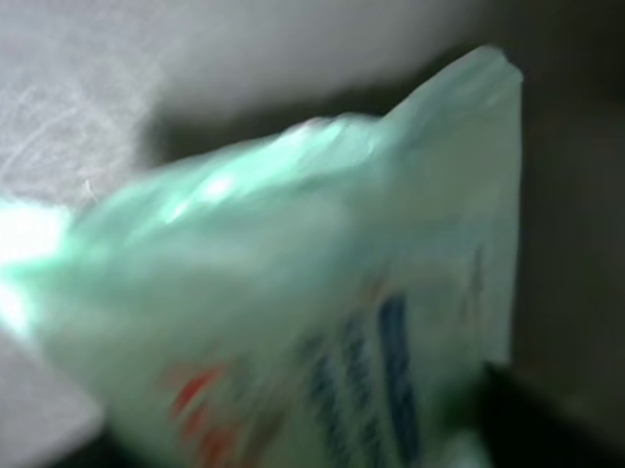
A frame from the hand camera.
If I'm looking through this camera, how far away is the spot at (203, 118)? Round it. 7 centimetres
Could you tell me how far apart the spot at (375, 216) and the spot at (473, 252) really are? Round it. 2 centimetres
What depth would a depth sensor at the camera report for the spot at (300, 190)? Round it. 7 centimetres
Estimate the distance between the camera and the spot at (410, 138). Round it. 7 centimetres
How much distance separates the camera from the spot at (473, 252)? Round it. 8 centimetres
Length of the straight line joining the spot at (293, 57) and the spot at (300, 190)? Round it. 2 centimetres
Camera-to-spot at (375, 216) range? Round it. 7 centimetres
